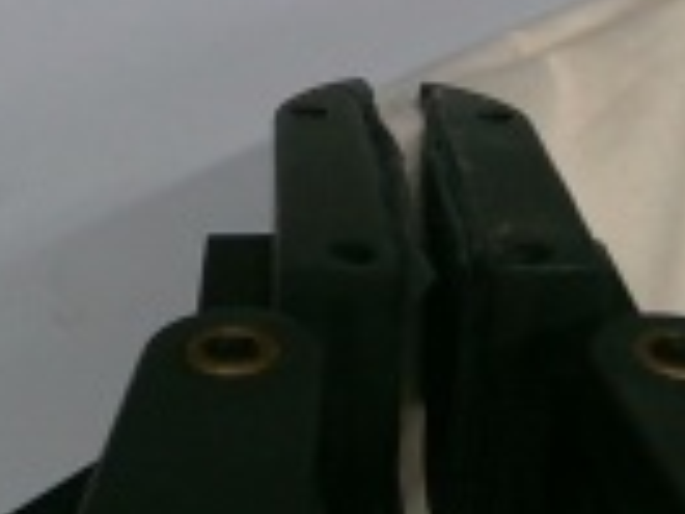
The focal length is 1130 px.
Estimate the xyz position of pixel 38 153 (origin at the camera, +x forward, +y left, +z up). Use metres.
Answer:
(0.166, 0.045, 0.016)

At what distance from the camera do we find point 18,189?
0.537 feet

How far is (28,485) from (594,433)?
3.73 inches

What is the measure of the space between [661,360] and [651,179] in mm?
92

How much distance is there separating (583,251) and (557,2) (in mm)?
112

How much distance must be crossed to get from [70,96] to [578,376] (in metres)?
0.11

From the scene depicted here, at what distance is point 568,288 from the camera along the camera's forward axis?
82 mm

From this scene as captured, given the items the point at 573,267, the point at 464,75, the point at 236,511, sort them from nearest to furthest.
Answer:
the point at 236,511
the point at 573,267
the point at 464,75

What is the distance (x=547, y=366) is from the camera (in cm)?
8.3

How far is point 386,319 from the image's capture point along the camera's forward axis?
8.4cm

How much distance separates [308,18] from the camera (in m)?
0.18

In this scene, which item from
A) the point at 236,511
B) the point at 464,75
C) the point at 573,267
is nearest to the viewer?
the point at 236,511

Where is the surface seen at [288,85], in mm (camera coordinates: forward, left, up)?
(175, 9, 27)

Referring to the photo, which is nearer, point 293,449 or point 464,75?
point 293,449

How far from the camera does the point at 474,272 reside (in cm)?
8.3

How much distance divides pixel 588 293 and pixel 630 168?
0.288ft

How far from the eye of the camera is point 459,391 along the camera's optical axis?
86mm

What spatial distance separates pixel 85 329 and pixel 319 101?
0.06 m

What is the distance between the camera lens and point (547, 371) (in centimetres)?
8.3

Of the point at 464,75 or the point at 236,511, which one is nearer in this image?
the point at 236,511

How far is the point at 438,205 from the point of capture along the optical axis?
96 mm

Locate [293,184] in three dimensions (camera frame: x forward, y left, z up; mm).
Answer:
(94, 4, 6)

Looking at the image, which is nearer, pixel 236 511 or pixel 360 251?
pixel 236 511
